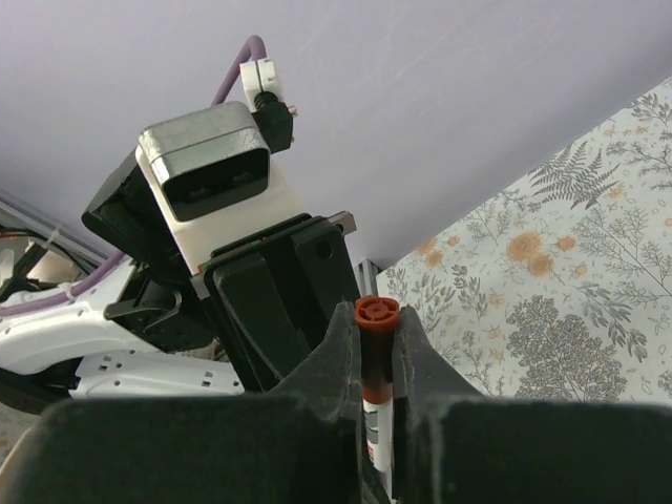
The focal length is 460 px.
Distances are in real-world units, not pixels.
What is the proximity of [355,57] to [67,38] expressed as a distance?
1.094 feet

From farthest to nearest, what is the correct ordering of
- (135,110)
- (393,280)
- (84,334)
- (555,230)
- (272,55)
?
(393,280), (135,110), (272,55), (555,230), (84,334)

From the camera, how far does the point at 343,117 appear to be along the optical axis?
61.9 cm

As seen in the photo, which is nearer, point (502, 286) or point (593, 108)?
point (502, 286)

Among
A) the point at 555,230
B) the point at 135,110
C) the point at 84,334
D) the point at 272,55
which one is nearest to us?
the point at 84,334

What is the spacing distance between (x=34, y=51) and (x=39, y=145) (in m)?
0.124

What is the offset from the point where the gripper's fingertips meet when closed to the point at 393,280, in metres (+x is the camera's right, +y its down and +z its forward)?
(0.075, 0.025, 0.547)

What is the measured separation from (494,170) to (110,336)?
21.55 inches

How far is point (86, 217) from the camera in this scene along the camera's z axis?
10.45 inches

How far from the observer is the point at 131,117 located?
2.029 ft

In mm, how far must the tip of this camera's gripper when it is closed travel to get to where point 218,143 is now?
86

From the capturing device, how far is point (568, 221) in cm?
52.2

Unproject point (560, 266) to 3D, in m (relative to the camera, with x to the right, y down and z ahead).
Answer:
(0.256, 0.016, 0.495)

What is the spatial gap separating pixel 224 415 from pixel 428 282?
0.619 metres

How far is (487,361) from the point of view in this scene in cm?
49.4

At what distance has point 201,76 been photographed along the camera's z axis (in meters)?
0.586

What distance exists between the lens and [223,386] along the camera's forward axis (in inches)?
18.28

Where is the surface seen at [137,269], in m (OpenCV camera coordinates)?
(-0.148, 0.013, 0.359)

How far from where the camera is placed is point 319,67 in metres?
0.579

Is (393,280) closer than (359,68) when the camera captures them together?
No

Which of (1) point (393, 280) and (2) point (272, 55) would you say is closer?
(2) point (272, 55)

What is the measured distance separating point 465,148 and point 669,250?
311mm

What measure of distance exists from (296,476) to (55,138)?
720 mm

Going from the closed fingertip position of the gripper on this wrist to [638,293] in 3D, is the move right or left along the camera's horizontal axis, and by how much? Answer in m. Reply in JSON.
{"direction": "right", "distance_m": 0.280}

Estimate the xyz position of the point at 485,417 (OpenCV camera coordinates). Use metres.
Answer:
(0.011, 0.012, 0.032)

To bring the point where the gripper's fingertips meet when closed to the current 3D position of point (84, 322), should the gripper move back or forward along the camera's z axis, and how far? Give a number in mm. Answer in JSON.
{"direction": "forward", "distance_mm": 213}

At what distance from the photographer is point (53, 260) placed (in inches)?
27.37
